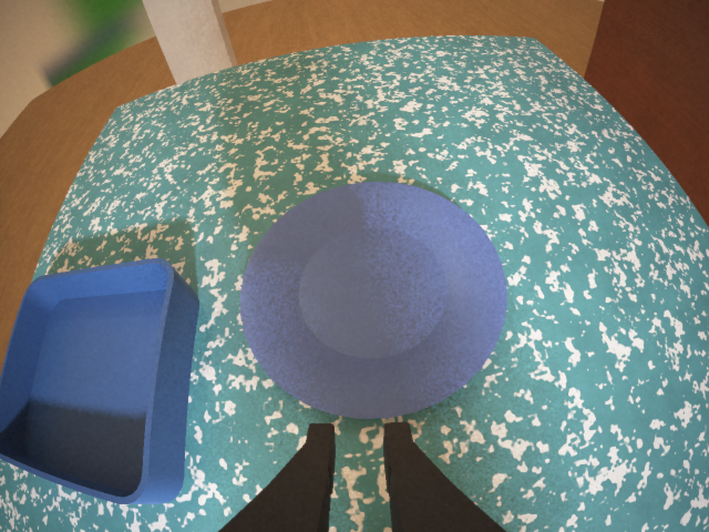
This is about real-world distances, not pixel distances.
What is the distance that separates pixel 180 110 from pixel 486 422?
0.494 meters

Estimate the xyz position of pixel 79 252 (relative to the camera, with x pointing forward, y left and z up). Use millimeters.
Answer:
(289, 286, 14)

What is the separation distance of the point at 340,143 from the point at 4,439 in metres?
0.408

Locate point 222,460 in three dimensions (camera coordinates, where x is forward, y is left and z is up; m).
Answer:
(0.182, 0.080, -0.118)

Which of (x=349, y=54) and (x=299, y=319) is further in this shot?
(x=349, y=54)

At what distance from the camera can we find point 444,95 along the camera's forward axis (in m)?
0.359

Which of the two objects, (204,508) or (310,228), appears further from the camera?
(310,228)

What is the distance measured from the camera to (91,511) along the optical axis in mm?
158

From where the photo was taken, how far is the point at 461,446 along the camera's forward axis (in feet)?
0.578

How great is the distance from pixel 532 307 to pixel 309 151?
0.237m

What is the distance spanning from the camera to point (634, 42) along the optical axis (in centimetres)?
37.1

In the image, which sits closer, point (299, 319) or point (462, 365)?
point (462, 365)

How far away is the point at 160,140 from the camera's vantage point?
0.375 meters

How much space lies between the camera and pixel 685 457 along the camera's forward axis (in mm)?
139

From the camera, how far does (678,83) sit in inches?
12.40

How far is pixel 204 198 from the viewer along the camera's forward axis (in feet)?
0.994

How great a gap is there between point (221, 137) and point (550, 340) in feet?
1.207
